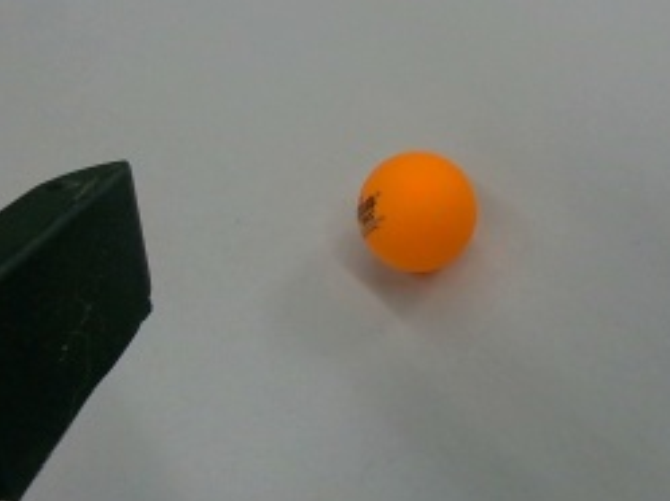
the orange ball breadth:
0.04 m
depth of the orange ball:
0.18 m
